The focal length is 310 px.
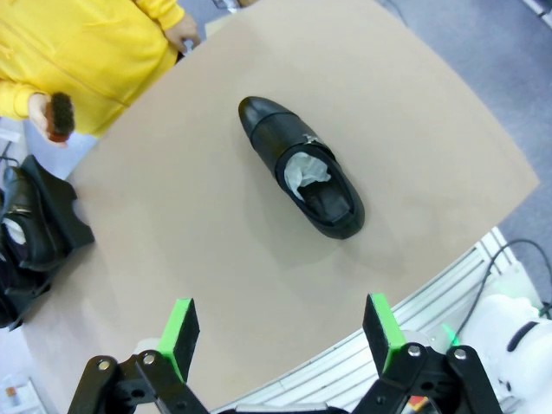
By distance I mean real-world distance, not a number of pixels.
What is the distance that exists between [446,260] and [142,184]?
539mm

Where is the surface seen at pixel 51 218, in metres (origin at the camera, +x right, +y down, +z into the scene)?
(-0.448, 0.021, 0.516)

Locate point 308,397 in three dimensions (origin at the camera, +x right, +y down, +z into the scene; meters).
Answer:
(0.067, 0.385, 0.555)

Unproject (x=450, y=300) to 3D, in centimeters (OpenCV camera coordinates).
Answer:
(32.8, 17.4, 51.2)

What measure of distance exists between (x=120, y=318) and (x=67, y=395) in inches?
13.72

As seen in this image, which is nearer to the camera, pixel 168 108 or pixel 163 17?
pixel 168 108

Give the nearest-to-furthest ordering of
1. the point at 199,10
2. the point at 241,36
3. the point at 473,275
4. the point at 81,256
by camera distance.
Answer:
the point at 473,275, the point at 241,36, the point at 81,256, the point at 199,10

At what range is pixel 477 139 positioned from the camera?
16.23 inches

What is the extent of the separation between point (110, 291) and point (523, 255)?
1518mm

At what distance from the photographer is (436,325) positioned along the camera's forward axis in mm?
511

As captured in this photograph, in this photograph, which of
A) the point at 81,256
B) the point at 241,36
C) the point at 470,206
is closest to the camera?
the point at 470,206

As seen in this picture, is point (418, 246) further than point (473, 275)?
No

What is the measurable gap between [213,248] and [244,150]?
0.554ft

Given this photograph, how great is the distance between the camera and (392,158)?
1.466 feet

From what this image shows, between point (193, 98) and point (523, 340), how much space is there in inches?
25.98

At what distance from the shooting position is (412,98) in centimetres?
44.8

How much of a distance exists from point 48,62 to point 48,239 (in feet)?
1.21

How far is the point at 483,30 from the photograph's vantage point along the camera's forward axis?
4.002 ft

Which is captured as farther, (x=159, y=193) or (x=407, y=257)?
(x=159, y=193)

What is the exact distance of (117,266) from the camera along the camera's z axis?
55.9cm

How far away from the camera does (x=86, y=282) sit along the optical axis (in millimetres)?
580

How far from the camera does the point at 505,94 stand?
1162 mm

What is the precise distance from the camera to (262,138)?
17.56 inches
